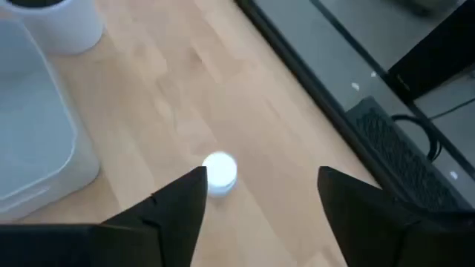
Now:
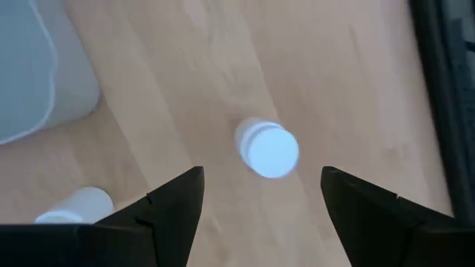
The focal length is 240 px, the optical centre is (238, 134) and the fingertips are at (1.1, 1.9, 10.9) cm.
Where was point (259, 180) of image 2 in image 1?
[227, 214]
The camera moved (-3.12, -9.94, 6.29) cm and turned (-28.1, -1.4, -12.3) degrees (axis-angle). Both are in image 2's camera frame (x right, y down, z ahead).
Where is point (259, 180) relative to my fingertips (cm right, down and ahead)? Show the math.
Match in image 1: (227, 214)
Lens distortion: small
Corrected for the turn = (227, 214) rotated by (28.1, 1.4, 12.3) degrees = (230, 91)
Disparity in y = 91 - 180 = -89 px
Pixels from centre = 91 - 134 = -43 px
Depth = (focal length * move down - pixels from centre * move ahead) / disparity = (240 * (-9.94) - (-43) * 6.29) / (-89) = (-2385.6 - (-270.47)) / (-89) = -2115.13 / (-89) = 23.8 cm
Right of the camera = (x - centre x) * depth / focal length = (259 - 238) * 23.8 / 240 = 2.1 cm
Down from the camera = (y - centre y) * depth / focal length = (180 - 134) * 23.8 / 240 = 4.6 cm
From the fingertips = (right, down, depth) - fingertips = (2.1, 4.6, 23.8) - (1.1, 1.9, 10.9) = (1.0, 2.7, 12.9) cm
Between the fingers? no
